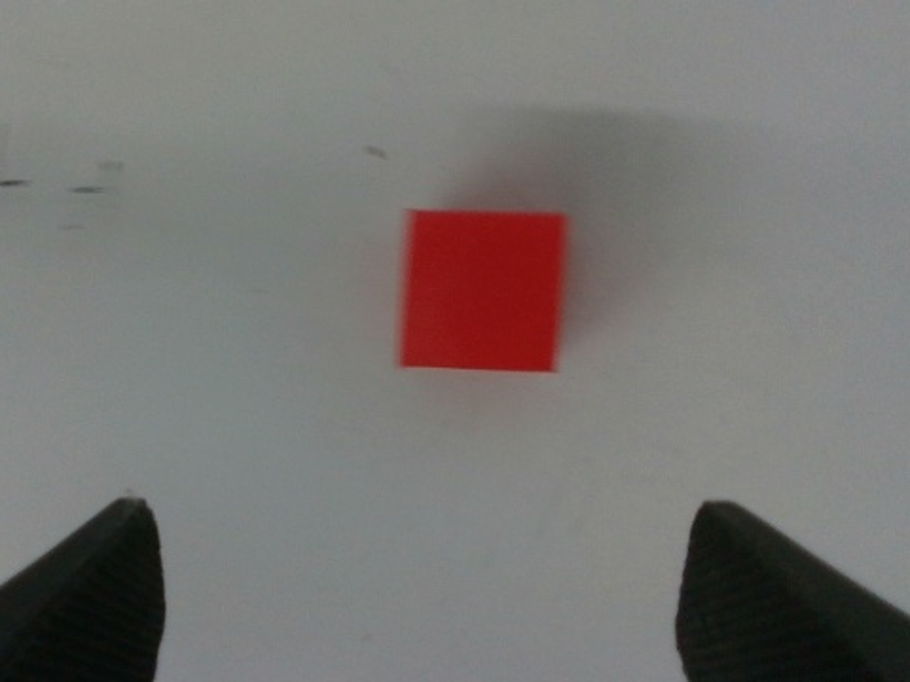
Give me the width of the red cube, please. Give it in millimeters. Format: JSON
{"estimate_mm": 47}
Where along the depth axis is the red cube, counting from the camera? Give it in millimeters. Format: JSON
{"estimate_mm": 265}
